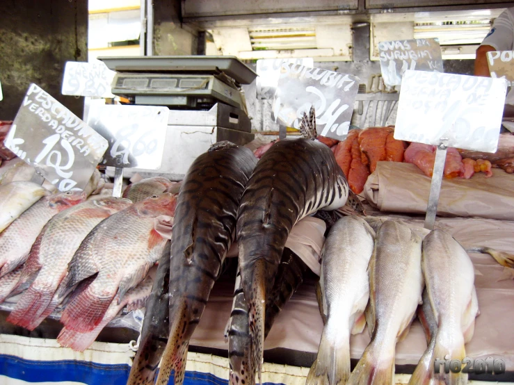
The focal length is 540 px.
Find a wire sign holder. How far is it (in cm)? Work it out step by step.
Pixel: (448, 118)
Edge pixels: (425, 226), (467, 76)
Apparent size = sqrt((467 - 425)^2 + (226 - 76)^2) = 156 px
Physical size ≈ 26.8 cm
Depth = focal length * physical size / apparent size = 540 * 26.8 / 156 = 92.8 cm
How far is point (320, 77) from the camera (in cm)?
110.6
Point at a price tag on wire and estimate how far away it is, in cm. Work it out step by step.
Pixel: (54, 140)
Edge pixels: (21, 107), (89, 178)
Apparent size = sqrt((89 - 21)^2 + (178 - 107)^2) = 98 px
Physical size ≈ 18.3 cm
Depth = focal length * physical size / apparent size = 540 * 18.3 / 98 = 100.8 cm
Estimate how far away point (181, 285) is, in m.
0.68
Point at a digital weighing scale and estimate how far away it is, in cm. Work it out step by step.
Pixel: (188, 103)
Edge pixels: (99, 58), (253, 135)
Apparent size = sqrt((253 - 99)^2 + (135 - 58)^2) = 172 px
Physical size ≈ 45.0 cm
Depth = focal length * physical size / apparent size = 540 * 45.0 / 172 = 141.3 cm
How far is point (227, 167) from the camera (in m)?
0.82
